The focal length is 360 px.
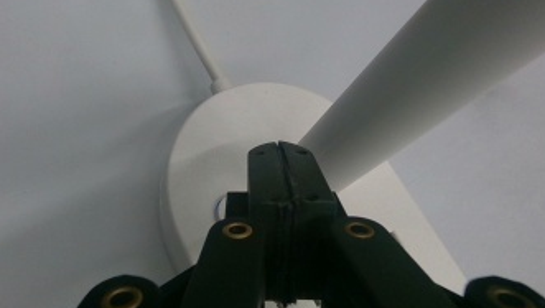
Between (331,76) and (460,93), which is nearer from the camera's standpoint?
(460,93)

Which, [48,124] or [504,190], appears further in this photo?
[504,190]

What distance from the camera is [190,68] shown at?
18.7 centimetres

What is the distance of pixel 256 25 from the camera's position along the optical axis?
0.218 meters

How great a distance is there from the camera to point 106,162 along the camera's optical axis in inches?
5.91

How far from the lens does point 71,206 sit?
0.138m

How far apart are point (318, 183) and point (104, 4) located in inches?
6.63

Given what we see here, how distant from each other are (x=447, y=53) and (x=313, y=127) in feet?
0.120

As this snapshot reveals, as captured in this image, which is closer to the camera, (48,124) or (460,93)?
(460,93)

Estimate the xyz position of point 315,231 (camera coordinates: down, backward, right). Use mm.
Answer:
(17, -78, 9)

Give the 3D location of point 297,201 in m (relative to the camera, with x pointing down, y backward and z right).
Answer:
(0.010, -0.077, 0.005)

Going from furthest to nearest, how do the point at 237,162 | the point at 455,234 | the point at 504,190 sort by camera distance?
the point at 504,190 > the point at 455,234 > the point at 237,162

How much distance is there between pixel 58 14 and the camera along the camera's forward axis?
172 millimetres

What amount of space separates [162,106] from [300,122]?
2.70 inches

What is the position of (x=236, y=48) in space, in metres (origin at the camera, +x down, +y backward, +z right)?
(-0.061, -0.205, -0.021)

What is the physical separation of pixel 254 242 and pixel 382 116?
0.043m

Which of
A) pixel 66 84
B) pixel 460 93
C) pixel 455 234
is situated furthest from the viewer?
pixel 455 234

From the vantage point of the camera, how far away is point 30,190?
0.441ft

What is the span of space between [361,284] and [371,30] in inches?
9.08

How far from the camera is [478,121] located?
0.254 metres

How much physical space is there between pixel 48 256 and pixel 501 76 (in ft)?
0.490

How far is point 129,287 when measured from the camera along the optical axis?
0.058m

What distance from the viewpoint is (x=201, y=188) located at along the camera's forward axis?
5.01 inches
